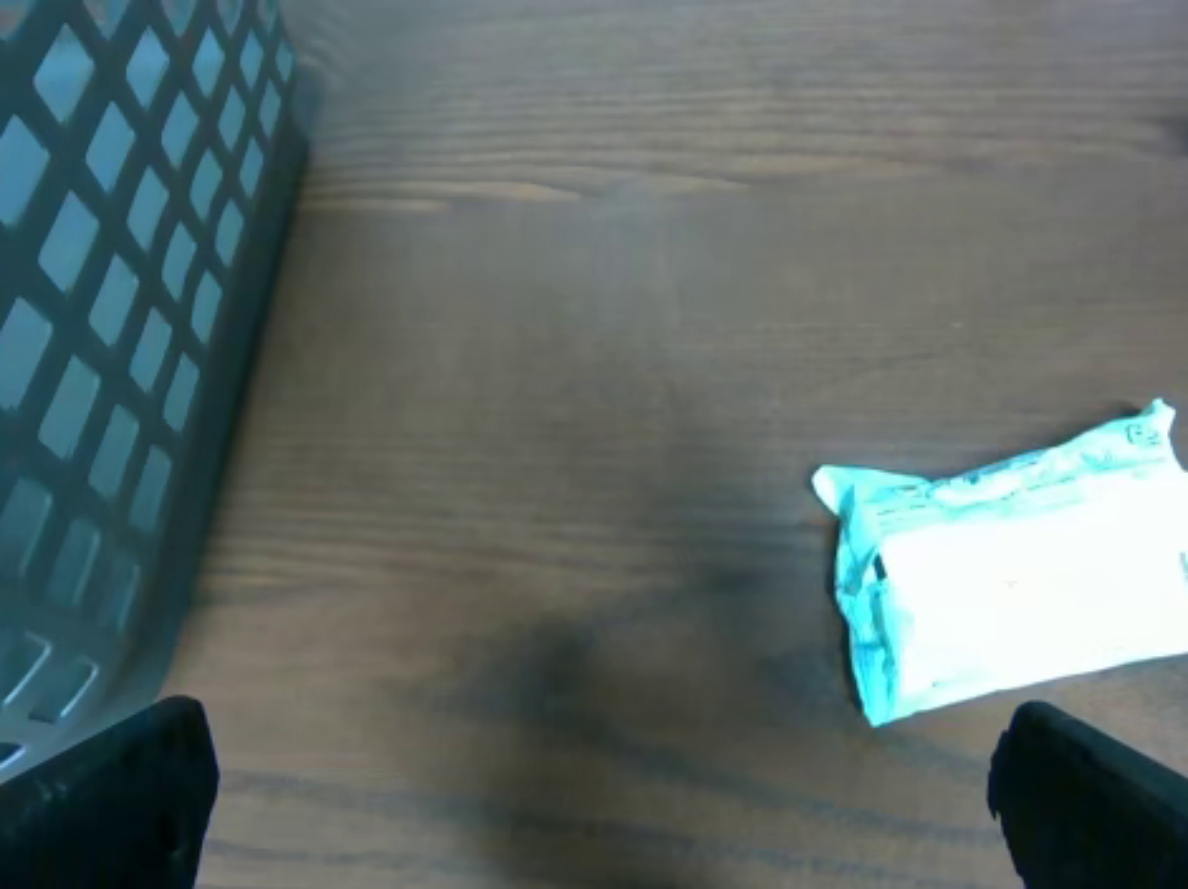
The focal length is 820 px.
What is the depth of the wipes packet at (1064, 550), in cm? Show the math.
True size ~ 6.7 cm
Endpoints: (1044, 449), (1088, 670)
Apparent size = sqrt((1088 - 1044)**2 + (670 - 449)**2) = 225 px
Distance from the camera = focal length * true size / apparent size = 820 * 6.7 / 225 = 24.4 cm
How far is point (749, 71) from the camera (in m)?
0.40
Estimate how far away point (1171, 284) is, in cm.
31.0
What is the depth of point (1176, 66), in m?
0.37
